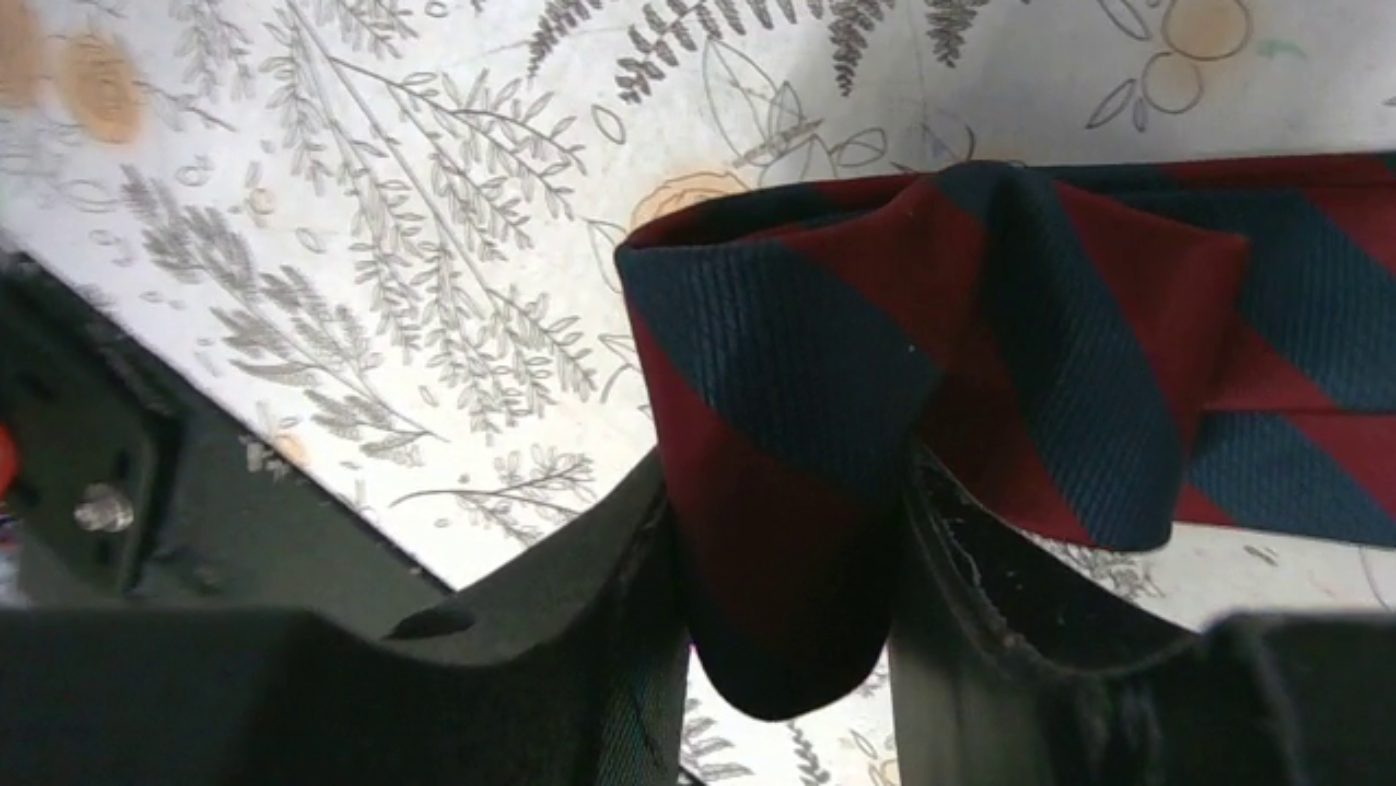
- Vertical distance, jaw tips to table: 3.8 cm.
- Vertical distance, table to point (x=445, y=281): 0.0 cm.
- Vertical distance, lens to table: 16.7 cm.
